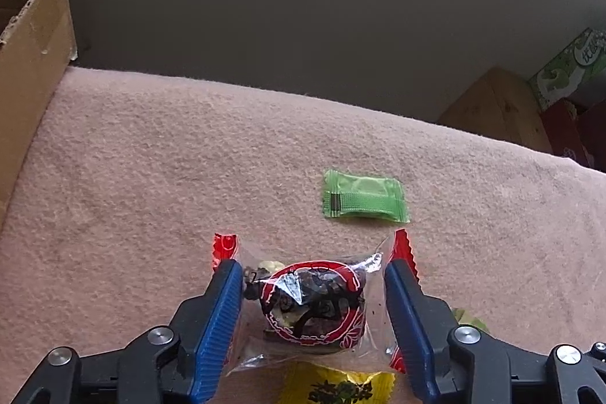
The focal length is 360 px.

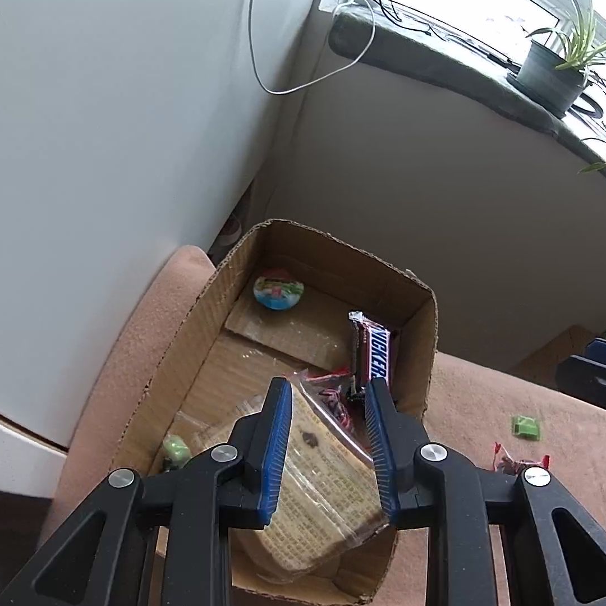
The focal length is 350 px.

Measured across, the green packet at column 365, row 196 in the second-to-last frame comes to 0.022 metres.
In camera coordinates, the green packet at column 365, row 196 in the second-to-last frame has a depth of 0.178 metres.
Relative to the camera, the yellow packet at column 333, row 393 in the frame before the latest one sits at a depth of 0.128 metres.
